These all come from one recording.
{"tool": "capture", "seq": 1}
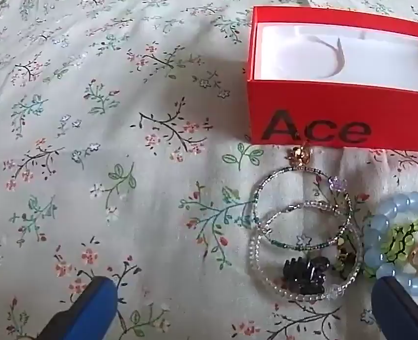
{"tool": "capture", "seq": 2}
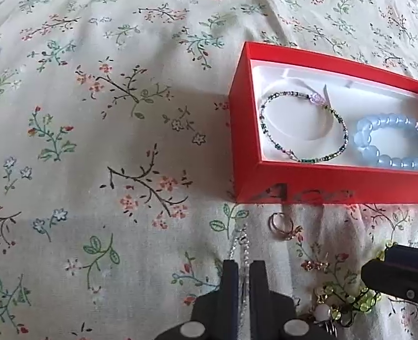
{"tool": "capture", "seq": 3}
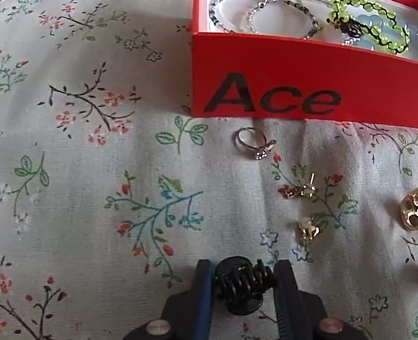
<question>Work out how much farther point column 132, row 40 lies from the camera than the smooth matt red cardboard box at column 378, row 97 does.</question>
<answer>3.6 cm</answer>
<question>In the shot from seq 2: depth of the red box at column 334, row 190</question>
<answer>18.0 cm</answer>
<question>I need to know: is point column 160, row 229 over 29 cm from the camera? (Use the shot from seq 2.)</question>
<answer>No</answer>
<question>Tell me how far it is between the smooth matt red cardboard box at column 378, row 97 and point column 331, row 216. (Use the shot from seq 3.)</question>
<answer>7.2 cm</answer>
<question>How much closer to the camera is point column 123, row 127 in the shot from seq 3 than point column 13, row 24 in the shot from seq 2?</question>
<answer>8.7 cm</answer>
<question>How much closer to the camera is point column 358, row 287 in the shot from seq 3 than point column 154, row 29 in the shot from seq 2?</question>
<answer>13.9 cm</answer>
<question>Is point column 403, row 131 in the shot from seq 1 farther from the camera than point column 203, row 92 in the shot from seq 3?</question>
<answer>Yes</answer>
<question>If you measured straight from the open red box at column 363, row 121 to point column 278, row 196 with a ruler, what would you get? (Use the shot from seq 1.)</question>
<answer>7.2 cm</answer>
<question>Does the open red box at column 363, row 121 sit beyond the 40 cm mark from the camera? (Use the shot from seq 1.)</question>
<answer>No</answer>
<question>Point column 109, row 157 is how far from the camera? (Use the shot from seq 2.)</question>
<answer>18.8 cm</answer>
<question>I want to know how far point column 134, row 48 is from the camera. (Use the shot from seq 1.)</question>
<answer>28.0 cm</answer>
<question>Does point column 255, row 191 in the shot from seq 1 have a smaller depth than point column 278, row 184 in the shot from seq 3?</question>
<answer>No</answer>
